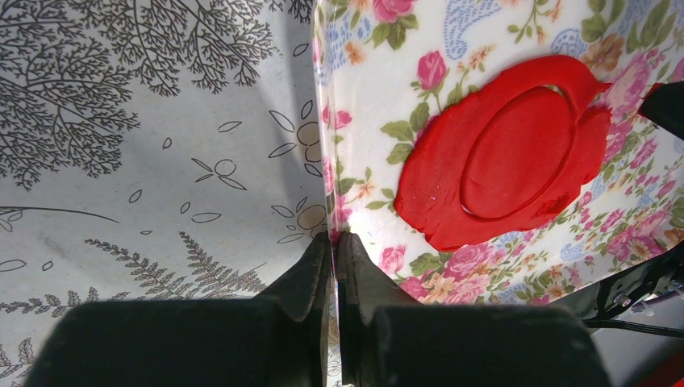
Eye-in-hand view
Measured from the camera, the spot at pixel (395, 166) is 6 inches away.
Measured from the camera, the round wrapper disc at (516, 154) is 6 inches away.
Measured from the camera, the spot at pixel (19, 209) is 4 inches away.
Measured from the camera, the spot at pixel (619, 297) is 12 inches away.
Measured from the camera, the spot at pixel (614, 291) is 12 inches away.
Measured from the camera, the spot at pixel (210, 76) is 4 inches away.
